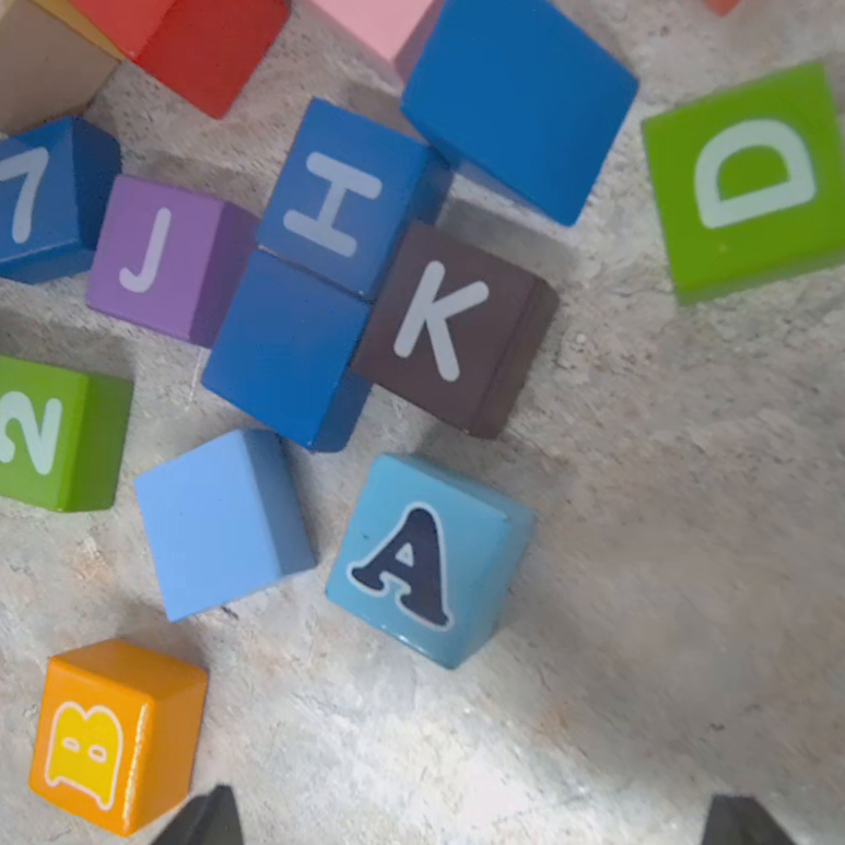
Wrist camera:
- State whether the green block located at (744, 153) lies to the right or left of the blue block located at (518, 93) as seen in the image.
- Right
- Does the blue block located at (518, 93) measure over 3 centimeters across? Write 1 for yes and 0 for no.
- 1
